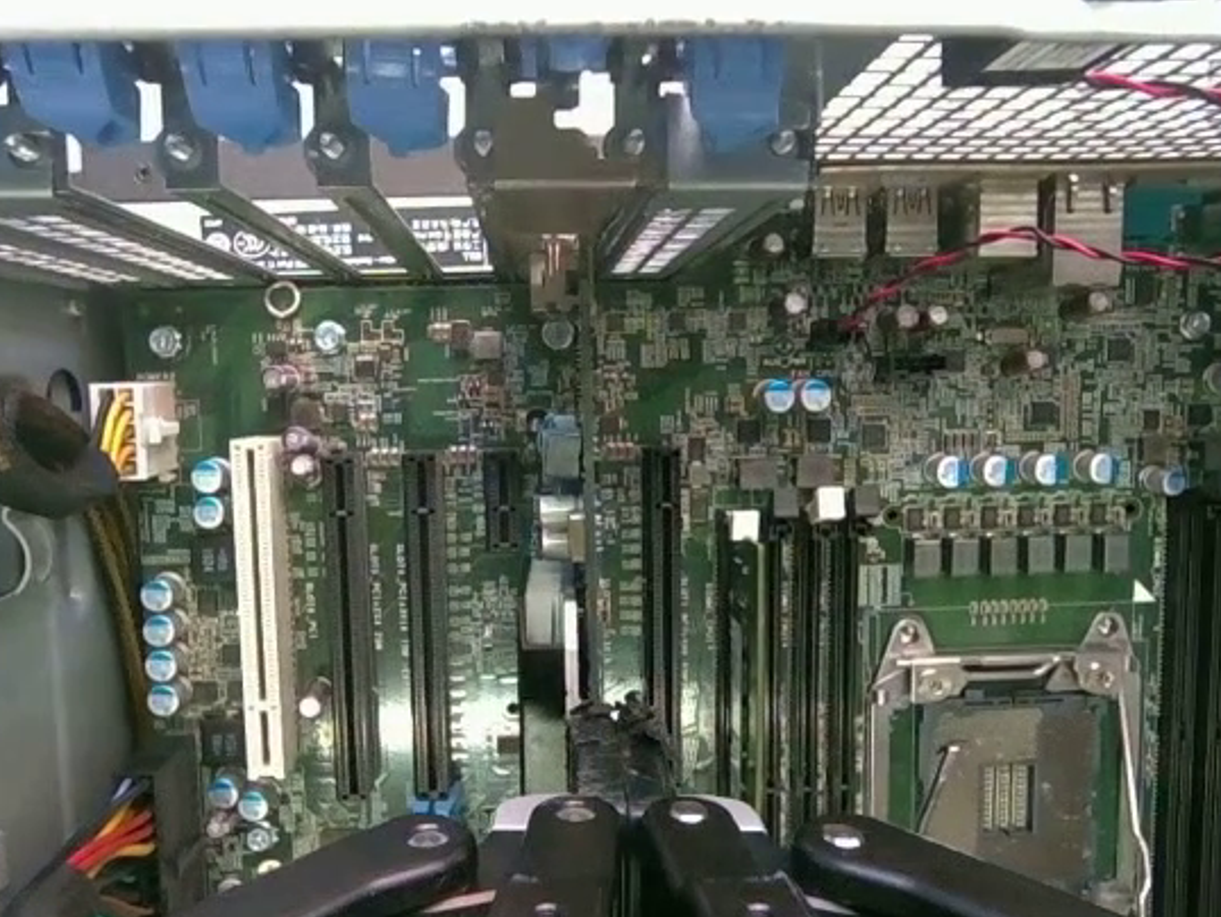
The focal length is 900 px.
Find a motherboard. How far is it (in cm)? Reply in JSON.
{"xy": [849, 541], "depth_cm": 23.1}
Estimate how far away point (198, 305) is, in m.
0.226
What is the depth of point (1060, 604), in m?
0.241
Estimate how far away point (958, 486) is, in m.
0.237
